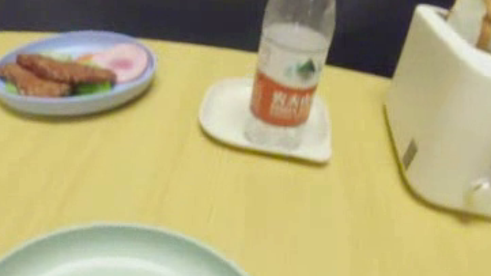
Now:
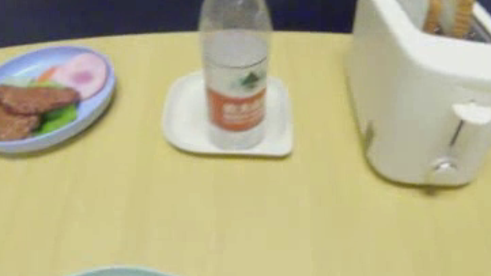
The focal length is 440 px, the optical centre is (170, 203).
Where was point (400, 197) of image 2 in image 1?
[435, 221]
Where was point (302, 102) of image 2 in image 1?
[340, 125]
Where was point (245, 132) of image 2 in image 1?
[287, 130]
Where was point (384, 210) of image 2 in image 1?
[418, 230]
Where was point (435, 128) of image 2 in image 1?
[484, 137]
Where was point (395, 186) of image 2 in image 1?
[430, 210]
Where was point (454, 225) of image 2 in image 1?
[487, 256]
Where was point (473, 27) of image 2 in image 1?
out of view
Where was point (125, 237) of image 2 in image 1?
[143, 208]
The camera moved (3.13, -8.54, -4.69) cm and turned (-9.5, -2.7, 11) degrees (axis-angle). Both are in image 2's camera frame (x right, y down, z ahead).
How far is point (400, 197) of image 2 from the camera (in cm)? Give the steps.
Match in image 1: (435, 221)
Lens distortion: too large to triangulate
Depth by eye ~ 39.0 cm
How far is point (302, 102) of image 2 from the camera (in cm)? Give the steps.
Match in image 1: (340, 125)
Lens distortion: too large to triangulate
Depth by eye ~ 48.9 cm
